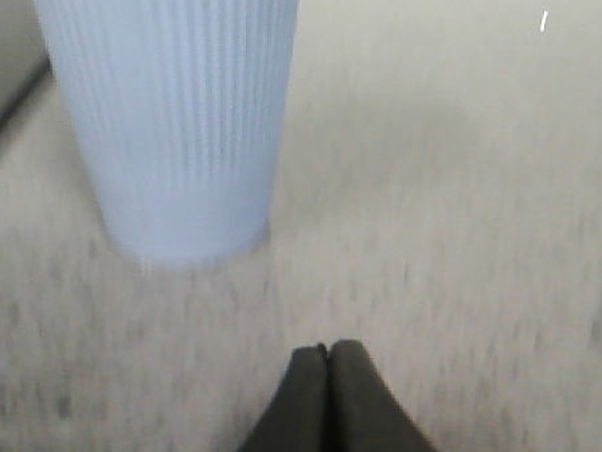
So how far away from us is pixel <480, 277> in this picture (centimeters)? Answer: 22.4 cm
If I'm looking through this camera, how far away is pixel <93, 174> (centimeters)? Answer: 21.2 cm
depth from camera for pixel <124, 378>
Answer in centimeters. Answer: 18.1 cm
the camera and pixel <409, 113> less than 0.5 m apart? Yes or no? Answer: yes
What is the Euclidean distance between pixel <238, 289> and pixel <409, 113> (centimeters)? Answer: 16.0 cm
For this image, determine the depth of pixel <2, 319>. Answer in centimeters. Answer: 19.7 cm
